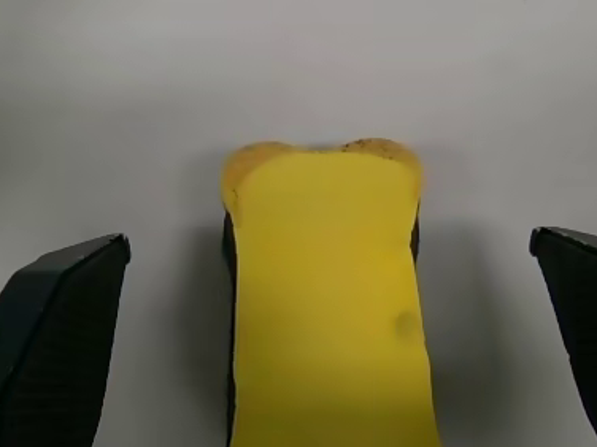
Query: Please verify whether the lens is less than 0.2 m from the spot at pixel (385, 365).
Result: Yes
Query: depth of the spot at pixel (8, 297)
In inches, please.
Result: Somewhere near 3 in.
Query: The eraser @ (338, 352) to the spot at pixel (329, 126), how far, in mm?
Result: Just about 59 mm.
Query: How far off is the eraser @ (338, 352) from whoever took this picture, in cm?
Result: Maybe 10 cm.
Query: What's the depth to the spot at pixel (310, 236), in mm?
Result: Its depth is about 109 mm.
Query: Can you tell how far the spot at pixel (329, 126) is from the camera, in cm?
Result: 14 cm.
